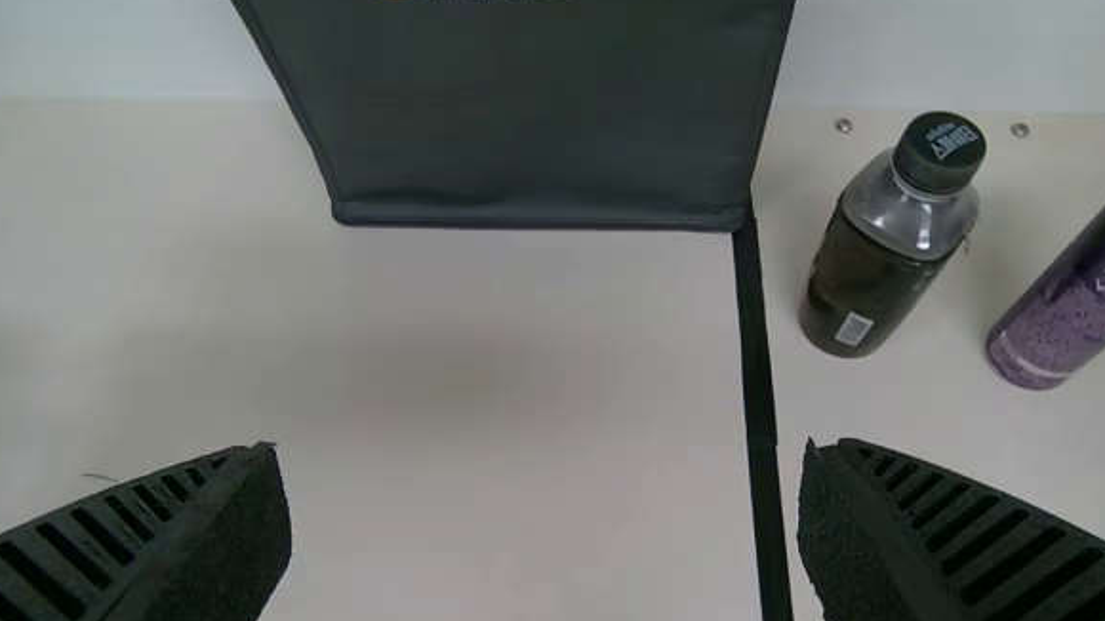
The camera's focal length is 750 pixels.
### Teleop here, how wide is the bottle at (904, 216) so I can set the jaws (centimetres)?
6.6 cm

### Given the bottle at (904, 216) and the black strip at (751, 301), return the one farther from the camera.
The black strip

